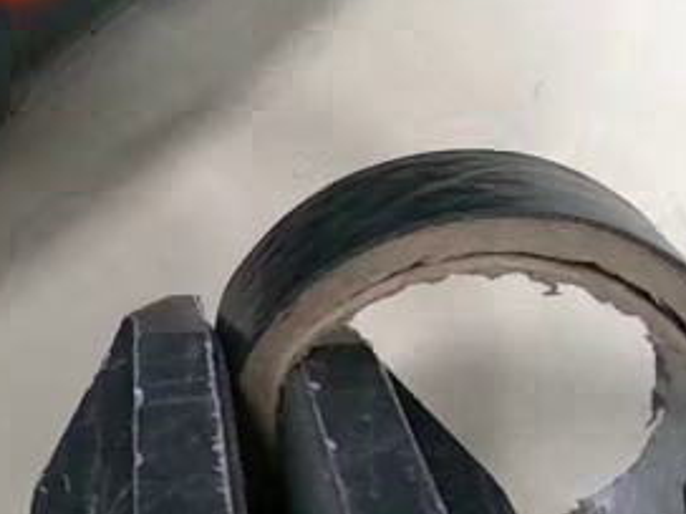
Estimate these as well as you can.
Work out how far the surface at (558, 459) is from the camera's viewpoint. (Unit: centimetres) 11.9 centimetres.
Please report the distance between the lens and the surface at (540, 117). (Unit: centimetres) Depth: 14.5 centimetres.
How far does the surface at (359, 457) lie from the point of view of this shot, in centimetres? About 7.3 centimetres from the camera.
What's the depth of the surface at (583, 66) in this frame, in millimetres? The surface at (583, 66) sits about 149 millimetres away.
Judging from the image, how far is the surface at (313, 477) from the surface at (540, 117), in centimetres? Approximately 8.5 centimetres.
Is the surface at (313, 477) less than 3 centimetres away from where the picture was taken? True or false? False.
